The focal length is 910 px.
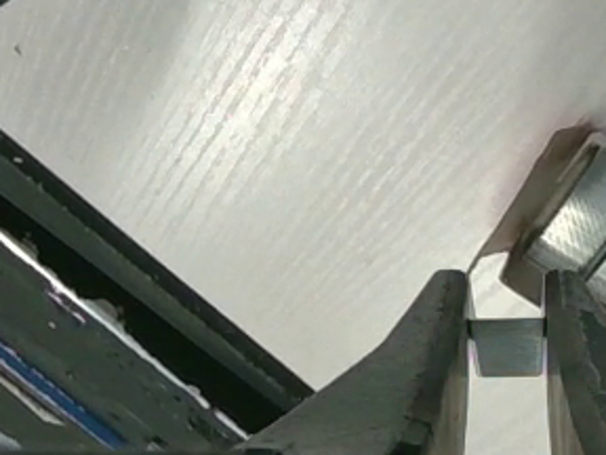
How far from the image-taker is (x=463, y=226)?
0.191m

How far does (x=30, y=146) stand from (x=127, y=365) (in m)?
0.079

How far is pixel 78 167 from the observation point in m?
0.255

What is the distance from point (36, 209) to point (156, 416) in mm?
79

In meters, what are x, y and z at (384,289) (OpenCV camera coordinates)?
(0.020, 0.015, 0.218)

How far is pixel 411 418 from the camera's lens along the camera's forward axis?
86 millimetres

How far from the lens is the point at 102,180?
25.3 centimetres

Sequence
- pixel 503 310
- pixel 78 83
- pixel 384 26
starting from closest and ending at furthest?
pixel 384 26, pixel 503 310, pixel 78 83

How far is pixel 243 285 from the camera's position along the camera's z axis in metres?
0.249

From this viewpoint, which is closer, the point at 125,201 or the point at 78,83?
the point at 78,83

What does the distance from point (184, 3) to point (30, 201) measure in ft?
0.350

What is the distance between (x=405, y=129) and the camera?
18.4 centimetres

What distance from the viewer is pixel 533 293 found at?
185 mm

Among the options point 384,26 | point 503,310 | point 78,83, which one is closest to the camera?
point 384,26

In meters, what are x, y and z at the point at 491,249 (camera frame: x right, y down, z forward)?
(0.040, 0.005, 0.189)

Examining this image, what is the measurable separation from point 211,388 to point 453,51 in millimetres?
160

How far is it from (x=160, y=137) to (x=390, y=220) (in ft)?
0.202

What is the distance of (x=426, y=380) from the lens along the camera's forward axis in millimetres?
96

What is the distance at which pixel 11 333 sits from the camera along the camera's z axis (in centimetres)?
33.1

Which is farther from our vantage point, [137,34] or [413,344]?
[137,34]

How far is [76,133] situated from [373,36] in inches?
3.97

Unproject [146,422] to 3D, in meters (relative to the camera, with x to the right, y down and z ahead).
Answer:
(-0.049, 0.064, 0.323)

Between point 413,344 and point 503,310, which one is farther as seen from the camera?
point 503,310
